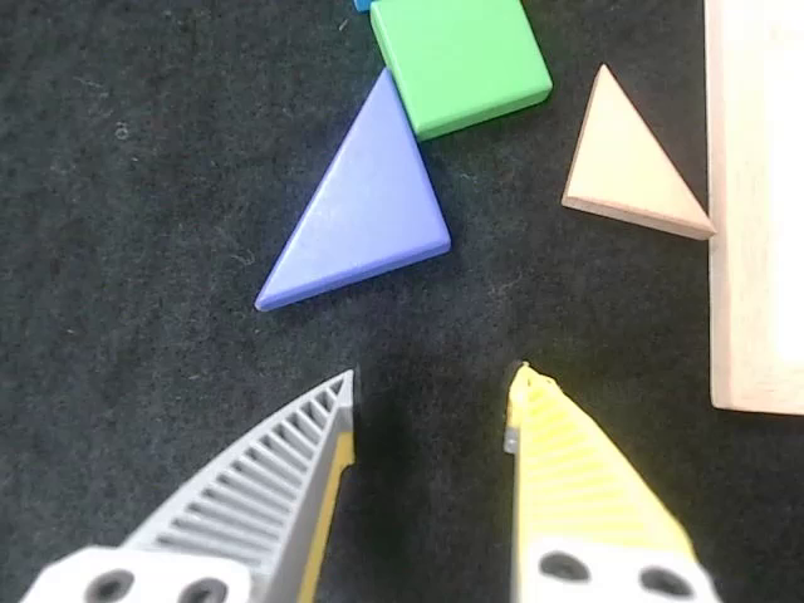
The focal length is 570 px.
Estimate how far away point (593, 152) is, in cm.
13.5
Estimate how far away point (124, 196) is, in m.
0.148
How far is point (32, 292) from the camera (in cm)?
14.6
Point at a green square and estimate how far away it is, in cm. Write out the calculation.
Position in the image: (461, 58)
Edge pixels: (392, 73), (530, 27)
Apparent span = sqrt((530 - 392)**2 + (73 - 27)**2) = 145 px
Real span ~ 3.5 cm
Distance from the camera = focal length * real span / apparent span = 570 * 3.5 / 145 = 13.8 cm
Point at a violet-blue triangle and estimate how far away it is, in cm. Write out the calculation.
Position in the image: (364, 200)
Edge pixels: (318, 187), (440, 254)
Apparent span = sqrt((440 - 318)**2 + (254 - 187)**2) = 139 px
Real span ~ 3.3 cm
Distance from the camera = focal length * real span / apparent span = 570 * 3.3 / 139 = 13.5 cm
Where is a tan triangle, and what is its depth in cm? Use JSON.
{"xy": [627, 162], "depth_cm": 13.4}
